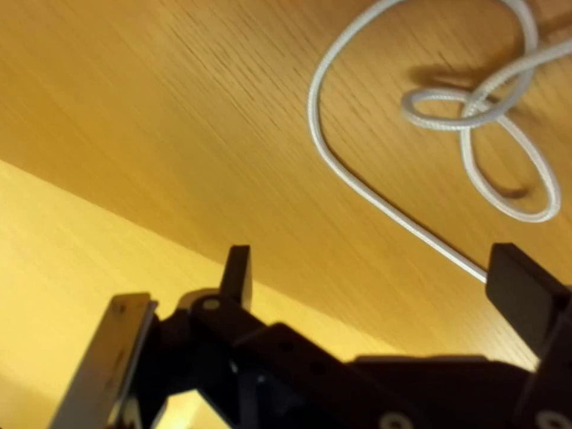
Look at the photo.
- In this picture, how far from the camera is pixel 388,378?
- 9.1cm or so.
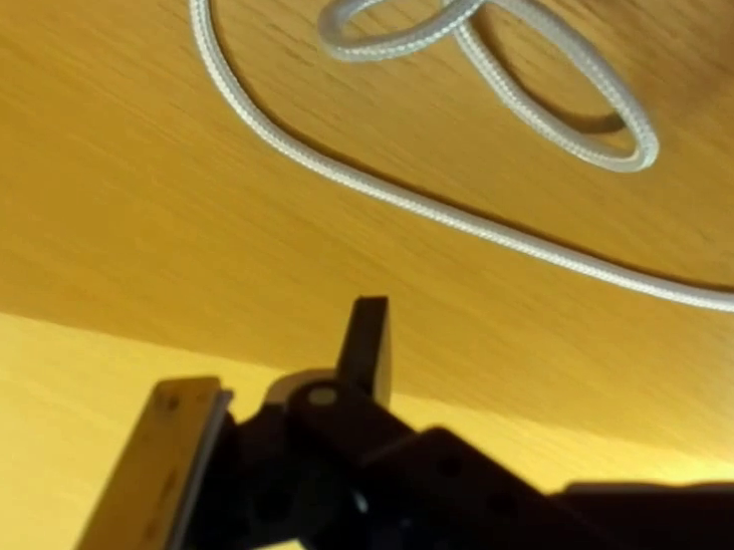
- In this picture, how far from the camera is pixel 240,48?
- 24.4cm or so.
